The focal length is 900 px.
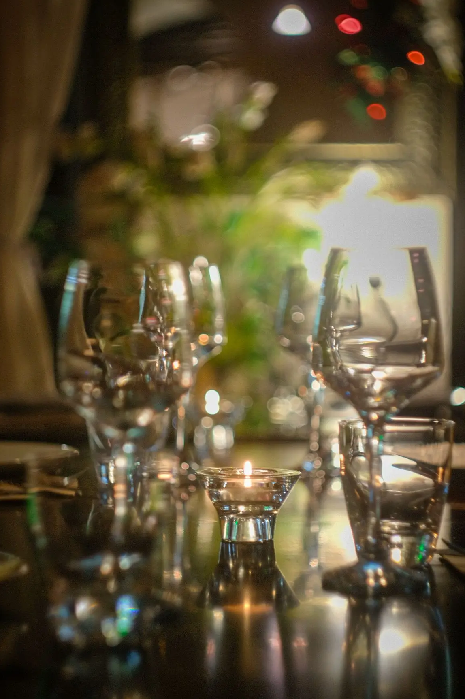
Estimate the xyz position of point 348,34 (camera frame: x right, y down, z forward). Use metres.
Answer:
(0.46, -1.26, 3.60)

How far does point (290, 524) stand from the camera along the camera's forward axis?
2.78ft

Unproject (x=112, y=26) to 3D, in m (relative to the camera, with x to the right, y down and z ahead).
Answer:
(-0.56, -1.50, 4.19)

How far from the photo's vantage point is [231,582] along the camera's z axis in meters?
0.62

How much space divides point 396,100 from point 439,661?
12.0ft

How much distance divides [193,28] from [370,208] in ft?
3.82

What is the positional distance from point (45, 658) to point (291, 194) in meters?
3.42

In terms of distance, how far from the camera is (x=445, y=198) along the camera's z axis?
407 cm

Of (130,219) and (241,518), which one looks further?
(130,219)

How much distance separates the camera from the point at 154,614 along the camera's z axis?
0.53m

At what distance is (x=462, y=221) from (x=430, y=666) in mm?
3747

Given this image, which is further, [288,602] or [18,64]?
[18,64]

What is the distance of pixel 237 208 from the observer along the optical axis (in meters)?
3.83

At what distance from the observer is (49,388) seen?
3296mm

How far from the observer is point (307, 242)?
3.74 metres

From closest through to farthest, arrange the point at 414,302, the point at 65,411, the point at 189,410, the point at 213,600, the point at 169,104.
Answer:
the point at 213,600 → the point at 414,302 → the point at 189,410 → the point at 65,411 → the point at 169,104

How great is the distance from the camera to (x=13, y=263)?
10.9 ft

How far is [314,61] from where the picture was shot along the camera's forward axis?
4051 mm

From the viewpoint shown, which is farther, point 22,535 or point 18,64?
point 18,64

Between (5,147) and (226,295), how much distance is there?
3.38 ft

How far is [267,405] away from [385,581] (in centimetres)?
255

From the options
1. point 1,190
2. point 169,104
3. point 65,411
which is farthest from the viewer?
point 169,104

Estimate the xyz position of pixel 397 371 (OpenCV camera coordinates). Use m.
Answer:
(0.13, 0.02, 0.70)
